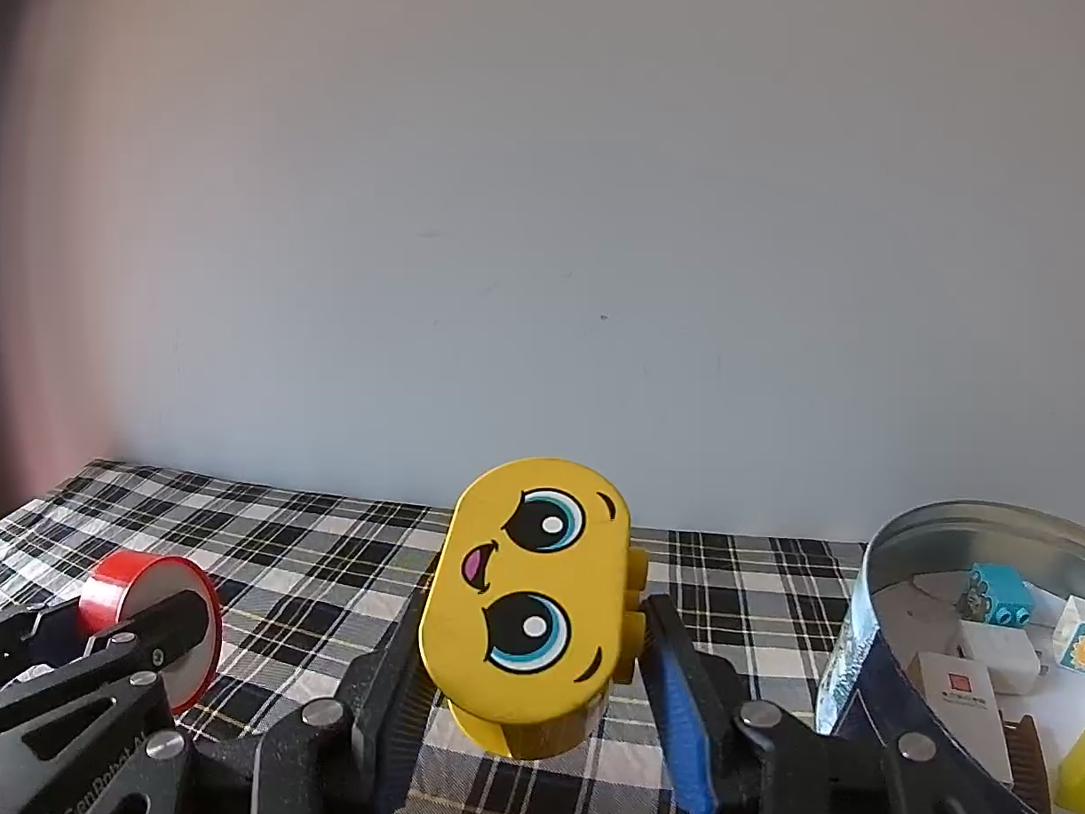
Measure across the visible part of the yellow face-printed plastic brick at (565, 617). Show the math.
Actual size ≈ 4.3 cm
Edges: (433, 578), (642, 641)
Size in pixels = sqrt((642 - 433)^2 + (641 - 578)^2) = 218 px
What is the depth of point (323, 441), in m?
0.37
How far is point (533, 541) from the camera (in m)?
0.11
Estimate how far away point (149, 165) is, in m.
0.31
